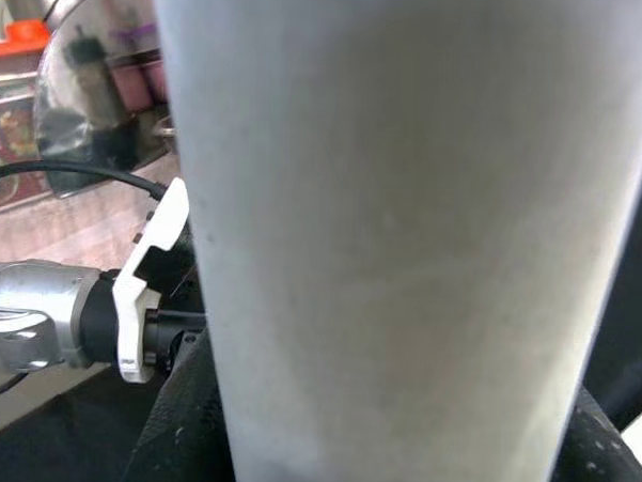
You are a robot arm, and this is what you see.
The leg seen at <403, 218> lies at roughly 4.9 cm from the camera.
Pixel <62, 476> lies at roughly 25.7 cm from the camera.
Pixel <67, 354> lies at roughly 27.7 cm from the camera.
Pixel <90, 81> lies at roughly 82.6 cm from the camera.
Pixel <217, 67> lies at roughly 4.8 cm from the camera.
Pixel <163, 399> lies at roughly 7.1 cm from the camera.
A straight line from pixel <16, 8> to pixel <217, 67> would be 106.1 cm long.
